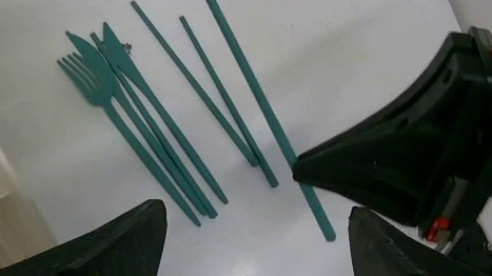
- forward reach from the gripper tips to the fork at (93, 92): 172 millimetres
- sideways offset of the fork at (93, 92) from fingertips: left: 139 millimetres
